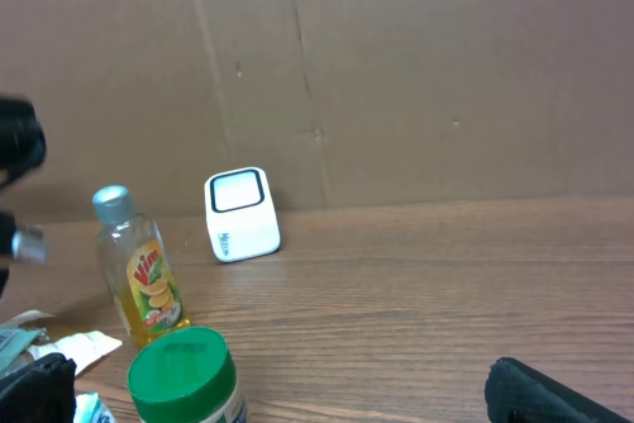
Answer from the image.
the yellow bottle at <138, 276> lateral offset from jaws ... 14 centimeters left
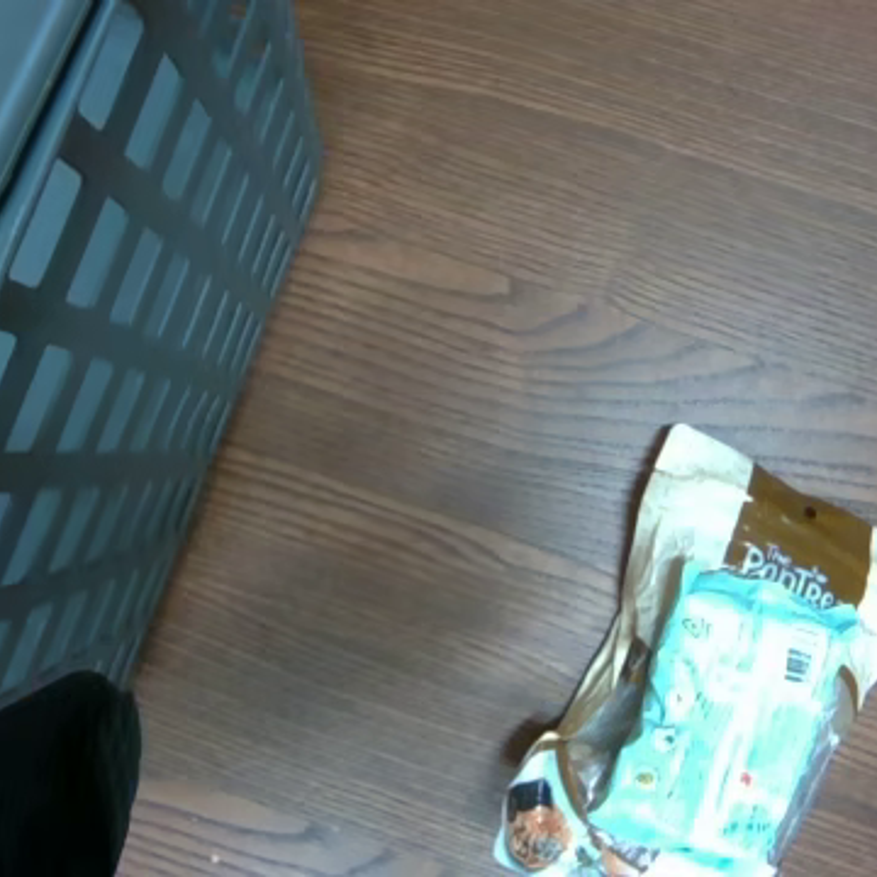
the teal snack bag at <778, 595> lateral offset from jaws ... 12 centimeters right
